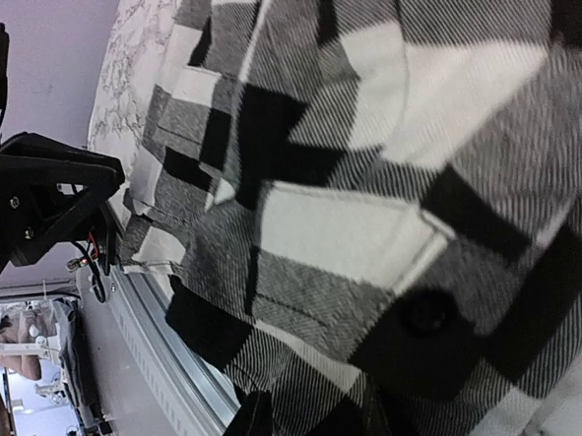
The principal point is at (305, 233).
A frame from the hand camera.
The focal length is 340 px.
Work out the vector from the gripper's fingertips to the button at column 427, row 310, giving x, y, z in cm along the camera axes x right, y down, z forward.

(2.6, -3.5, -2.2)

